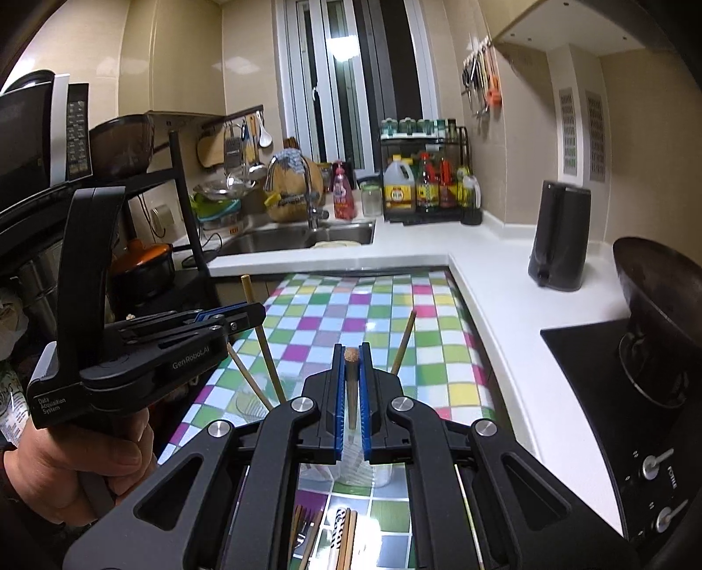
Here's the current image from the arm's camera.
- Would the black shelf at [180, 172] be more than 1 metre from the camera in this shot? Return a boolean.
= False
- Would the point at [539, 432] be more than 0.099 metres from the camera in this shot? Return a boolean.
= True
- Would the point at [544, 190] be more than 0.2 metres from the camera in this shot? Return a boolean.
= True
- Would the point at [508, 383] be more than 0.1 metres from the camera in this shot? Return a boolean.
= True
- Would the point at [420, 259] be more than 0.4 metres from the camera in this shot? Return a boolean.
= True
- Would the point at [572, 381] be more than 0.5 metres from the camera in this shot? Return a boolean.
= False
